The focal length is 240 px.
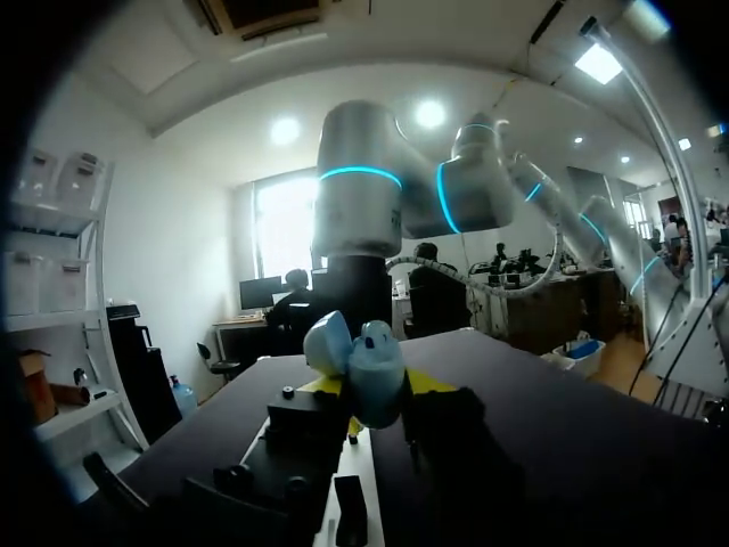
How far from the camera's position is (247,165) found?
2369mm

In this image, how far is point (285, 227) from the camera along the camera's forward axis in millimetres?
2895

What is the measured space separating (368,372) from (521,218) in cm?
329.9

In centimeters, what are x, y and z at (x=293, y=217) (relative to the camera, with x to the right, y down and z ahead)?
(-105.3, -79.4, 289.1)

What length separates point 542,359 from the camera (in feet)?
1.18

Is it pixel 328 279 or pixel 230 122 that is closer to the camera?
pixel 328 279

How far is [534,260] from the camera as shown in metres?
1.68

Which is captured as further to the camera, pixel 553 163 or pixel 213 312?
pixel 553 163

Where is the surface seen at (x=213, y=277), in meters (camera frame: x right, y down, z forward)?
(-1.841, -0.016, 2.287)

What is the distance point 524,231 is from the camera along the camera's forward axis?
8.725ft

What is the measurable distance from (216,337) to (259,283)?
2.631 ft

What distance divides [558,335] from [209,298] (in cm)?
324.6

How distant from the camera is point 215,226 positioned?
7.888ft

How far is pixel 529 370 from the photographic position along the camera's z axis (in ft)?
1.10

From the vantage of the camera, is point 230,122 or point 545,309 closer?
point 545,309

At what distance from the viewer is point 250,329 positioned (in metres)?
2.27

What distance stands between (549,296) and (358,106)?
172.3cm

